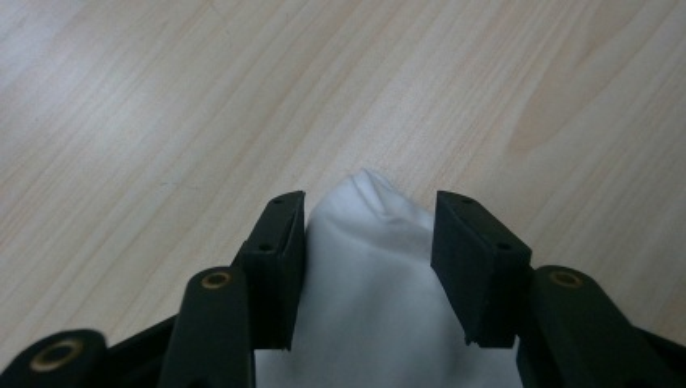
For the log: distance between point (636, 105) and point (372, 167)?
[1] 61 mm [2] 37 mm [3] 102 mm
[3] 102 mm
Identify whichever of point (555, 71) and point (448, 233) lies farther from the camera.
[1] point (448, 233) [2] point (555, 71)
[2] point (555, 71)
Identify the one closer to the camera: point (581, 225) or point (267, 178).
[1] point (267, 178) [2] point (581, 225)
[2] point (581, 225)
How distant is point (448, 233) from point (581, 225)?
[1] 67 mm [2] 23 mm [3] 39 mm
[1] 67 mm
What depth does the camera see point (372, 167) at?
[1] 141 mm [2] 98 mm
[1] 141 mm
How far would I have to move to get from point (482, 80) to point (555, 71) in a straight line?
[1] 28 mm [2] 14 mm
[1] 28 mm
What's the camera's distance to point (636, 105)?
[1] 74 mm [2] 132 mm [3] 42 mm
[2] 132 mm
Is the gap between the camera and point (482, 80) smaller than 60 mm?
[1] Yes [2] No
[2] No
